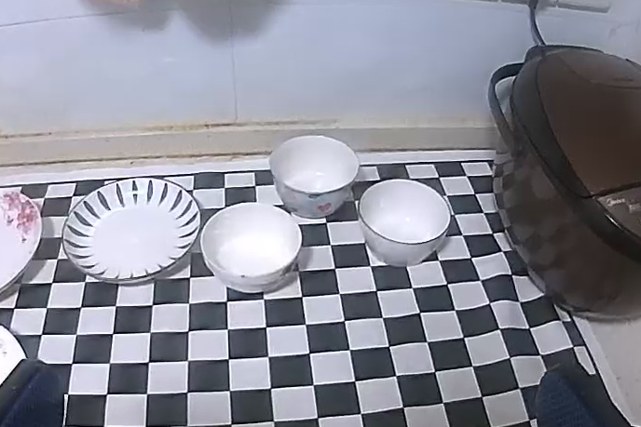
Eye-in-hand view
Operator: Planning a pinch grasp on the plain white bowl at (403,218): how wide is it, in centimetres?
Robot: The width across the plain white bowl at (403,218) works out to 11 centimetres.
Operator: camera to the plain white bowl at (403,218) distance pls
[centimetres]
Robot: The distance between the lens and the plain white bowl at (403,218) is 71 centimetres.
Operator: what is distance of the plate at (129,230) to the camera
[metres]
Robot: From where the picture was taken, the plate at (129,230) is about 0.74 metres away.
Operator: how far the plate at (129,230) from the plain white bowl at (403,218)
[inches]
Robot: The actual distance between the plate at (129,230) and the plain white bowl at (403,218) is close to 14 inches.
